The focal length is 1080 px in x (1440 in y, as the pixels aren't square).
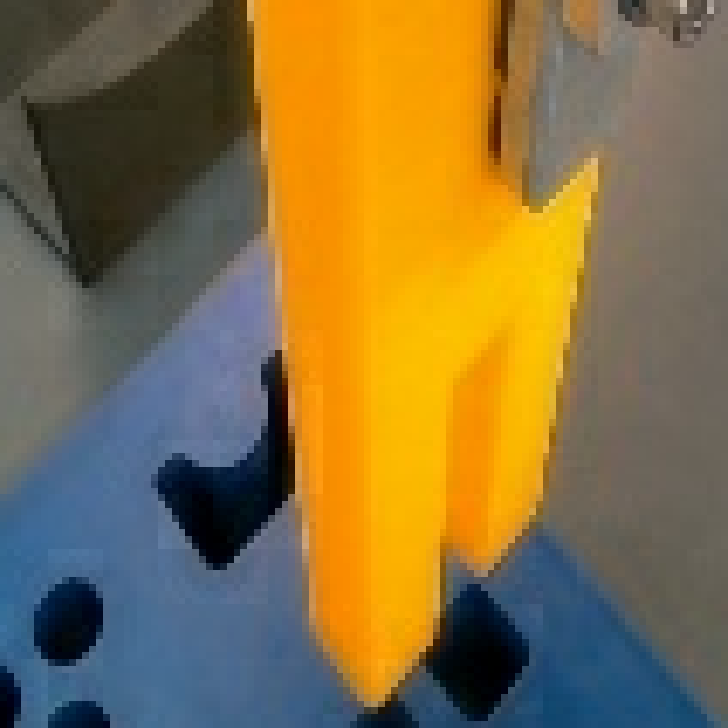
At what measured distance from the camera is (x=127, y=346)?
0.391 m

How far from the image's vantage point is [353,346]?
0.150 meters

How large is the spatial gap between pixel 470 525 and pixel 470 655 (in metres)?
0.101

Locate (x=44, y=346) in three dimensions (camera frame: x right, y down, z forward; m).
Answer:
(-0.114, -0.005, 0.392)

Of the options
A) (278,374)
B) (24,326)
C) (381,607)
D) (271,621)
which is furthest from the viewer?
(24,326)

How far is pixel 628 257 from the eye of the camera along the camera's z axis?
0.398 metres

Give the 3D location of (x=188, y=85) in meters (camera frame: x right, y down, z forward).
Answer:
(-0.064, -0.076, 0.392)

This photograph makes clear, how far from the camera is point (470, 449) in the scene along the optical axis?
0.672 feet

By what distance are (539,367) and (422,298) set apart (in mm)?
48

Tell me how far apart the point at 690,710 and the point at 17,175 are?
0.288m

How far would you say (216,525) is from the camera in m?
0.334

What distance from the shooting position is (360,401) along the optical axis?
0.158m

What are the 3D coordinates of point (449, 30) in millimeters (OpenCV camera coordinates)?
(10, -29, 125)

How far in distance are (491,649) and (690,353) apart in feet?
0.405

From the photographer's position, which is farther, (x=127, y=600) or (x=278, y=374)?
(x=278, y=374)

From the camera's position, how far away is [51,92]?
436 mm

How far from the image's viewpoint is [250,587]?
11.71 inches

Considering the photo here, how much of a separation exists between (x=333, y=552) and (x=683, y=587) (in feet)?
0.609

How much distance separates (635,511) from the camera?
0.356 meters

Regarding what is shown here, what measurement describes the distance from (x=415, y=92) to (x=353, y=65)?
0.036 feet

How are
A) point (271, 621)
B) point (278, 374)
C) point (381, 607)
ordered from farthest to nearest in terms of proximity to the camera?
point (278, 374), point (271, 621), point (381, 607)

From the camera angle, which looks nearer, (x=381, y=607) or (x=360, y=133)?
(x=360, y=133)

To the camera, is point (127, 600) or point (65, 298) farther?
point (65, 298)
